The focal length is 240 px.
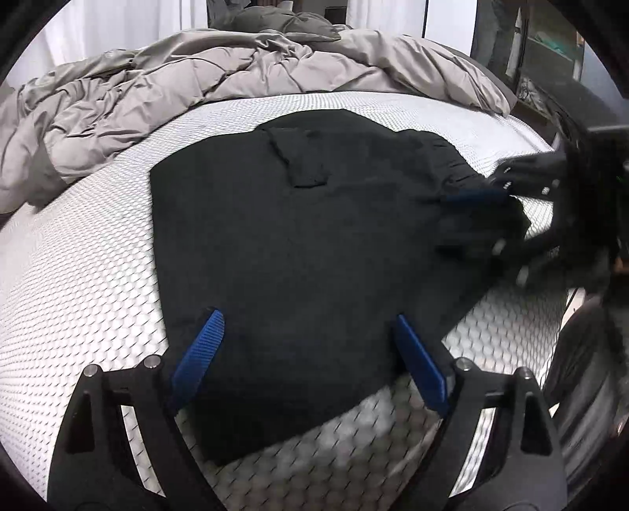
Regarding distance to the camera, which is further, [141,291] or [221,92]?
[221,92]

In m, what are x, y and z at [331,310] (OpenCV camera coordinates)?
(0.012, 0.032, 0.134)

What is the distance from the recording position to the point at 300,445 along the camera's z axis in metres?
0.091

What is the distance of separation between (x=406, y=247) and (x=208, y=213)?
15.4 cm

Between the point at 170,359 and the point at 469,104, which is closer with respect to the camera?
the point at 170,359

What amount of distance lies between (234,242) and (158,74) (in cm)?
54.4

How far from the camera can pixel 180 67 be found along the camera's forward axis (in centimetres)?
38.3

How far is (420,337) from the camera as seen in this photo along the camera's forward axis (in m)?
0.087

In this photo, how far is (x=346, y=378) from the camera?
0.375 feet

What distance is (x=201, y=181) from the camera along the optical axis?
0.191 metres

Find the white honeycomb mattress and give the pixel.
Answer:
(78,274)

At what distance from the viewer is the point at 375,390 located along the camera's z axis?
0.112 meters

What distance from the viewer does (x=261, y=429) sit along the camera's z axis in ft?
0.324

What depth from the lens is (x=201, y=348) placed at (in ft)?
0.276

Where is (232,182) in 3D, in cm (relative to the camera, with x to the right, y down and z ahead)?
(-6.4, -5.9, 19.1)

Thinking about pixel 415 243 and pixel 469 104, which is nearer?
pixel 415 243

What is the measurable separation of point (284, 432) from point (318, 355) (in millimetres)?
46
